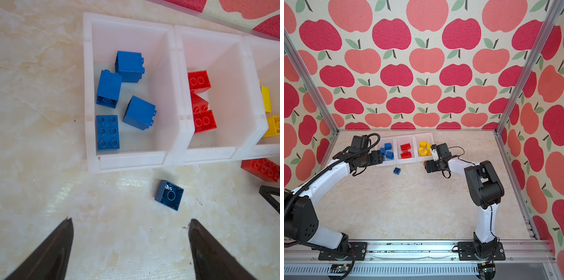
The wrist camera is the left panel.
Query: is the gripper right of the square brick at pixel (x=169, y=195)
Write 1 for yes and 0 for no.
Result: 0
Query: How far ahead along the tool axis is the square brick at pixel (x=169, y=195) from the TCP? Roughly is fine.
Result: ~4 in
